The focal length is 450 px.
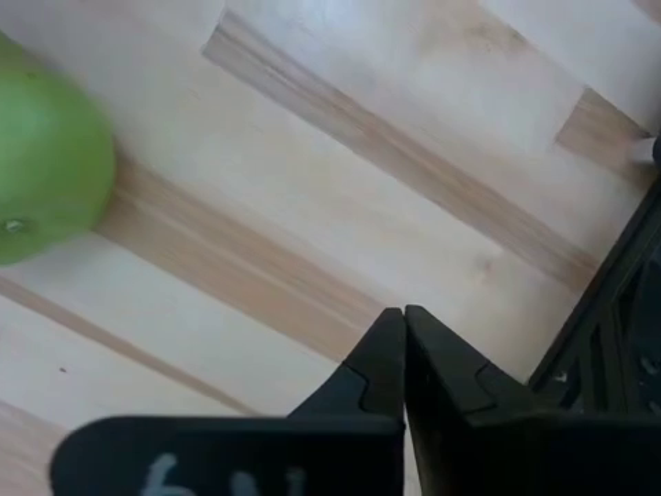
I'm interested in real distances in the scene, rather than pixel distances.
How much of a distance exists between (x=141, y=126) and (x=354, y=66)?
96mm

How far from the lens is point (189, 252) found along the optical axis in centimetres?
20.4

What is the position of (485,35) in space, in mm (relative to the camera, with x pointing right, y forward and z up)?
(71, 201, 97)

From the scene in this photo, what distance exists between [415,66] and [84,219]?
151 millimetres

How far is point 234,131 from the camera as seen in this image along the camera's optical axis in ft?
0.652

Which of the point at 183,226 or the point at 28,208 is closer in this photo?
the point at 28,208

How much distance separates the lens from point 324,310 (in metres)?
0.212

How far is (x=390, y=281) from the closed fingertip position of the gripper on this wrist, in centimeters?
10.5

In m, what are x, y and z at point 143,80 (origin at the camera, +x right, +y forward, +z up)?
(-0.079, 0.193, 0.071)

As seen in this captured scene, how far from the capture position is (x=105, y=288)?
203 mm

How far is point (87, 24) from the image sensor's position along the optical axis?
18.9 centimetres

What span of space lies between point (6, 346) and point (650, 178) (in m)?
0.312

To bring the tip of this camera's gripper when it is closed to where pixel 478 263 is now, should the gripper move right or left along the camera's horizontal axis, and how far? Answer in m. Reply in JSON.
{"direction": "right", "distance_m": 0.056}

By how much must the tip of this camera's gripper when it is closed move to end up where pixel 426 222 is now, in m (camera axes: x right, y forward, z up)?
(0.029, 0.102, 0.031)

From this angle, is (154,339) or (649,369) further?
(154,339)

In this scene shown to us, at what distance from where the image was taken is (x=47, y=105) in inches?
5.70

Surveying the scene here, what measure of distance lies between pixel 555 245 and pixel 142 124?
0.199 m

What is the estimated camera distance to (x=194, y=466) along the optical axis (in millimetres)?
36

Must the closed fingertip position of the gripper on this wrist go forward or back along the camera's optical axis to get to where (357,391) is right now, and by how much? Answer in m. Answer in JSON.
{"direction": "back", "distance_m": 0.044}

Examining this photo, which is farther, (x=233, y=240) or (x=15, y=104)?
(x=233, y=240)

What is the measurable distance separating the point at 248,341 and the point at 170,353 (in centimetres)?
3.6

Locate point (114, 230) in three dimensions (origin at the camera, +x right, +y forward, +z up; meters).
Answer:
(-0.094, 0.200, 0.007)

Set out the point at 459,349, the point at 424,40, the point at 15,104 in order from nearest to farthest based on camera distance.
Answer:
the point at 459,349 < the point at 15,104 < the point at 424,40

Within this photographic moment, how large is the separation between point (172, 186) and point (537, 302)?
0.596 feet

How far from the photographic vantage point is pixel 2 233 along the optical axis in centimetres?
15.0

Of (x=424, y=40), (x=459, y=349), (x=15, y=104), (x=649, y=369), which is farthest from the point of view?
(x=424, y=40)

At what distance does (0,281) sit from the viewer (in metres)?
0.199
